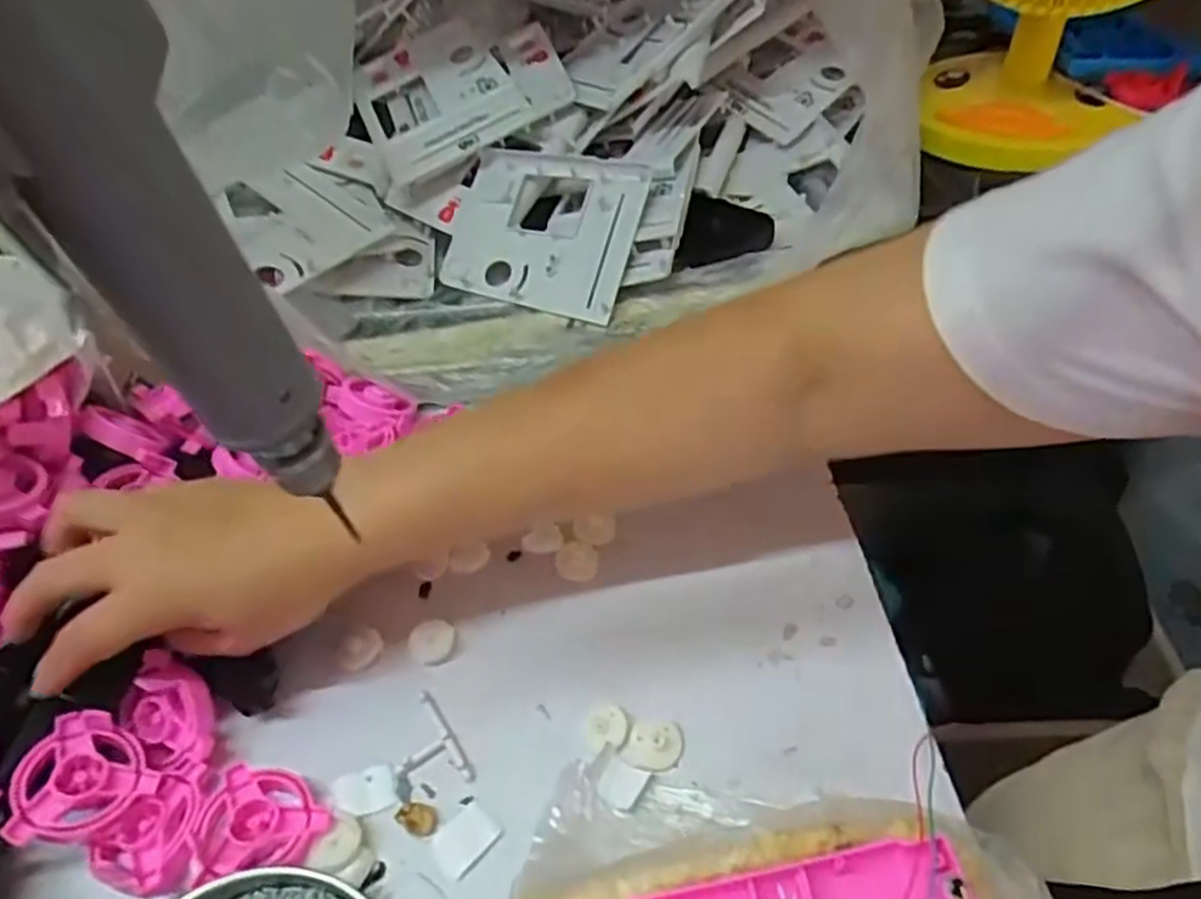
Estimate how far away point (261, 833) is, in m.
0.329
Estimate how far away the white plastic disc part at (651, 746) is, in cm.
35.2
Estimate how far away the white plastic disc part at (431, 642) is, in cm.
39.6
